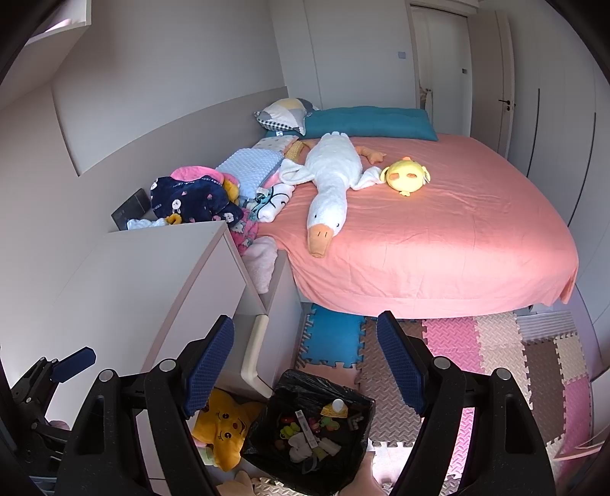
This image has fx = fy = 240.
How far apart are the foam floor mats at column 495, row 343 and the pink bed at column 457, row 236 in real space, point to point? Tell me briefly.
60.3 cm
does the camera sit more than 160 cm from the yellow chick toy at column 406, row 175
no
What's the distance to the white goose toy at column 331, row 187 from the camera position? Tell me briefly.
Roughly 86.9 cm.
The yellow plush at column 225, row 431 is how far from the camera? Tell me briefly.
Close to 65.0 cm.
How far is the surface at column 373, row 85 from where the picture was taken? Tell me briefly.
Somewhere near 212.2 cm.
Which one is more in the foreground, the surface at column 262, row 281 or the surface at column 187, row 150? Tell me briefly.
The surface at column 262, row 281 is closest.
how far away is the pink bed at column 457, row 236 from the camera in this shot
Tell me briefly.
Roughly 72.2 cm.
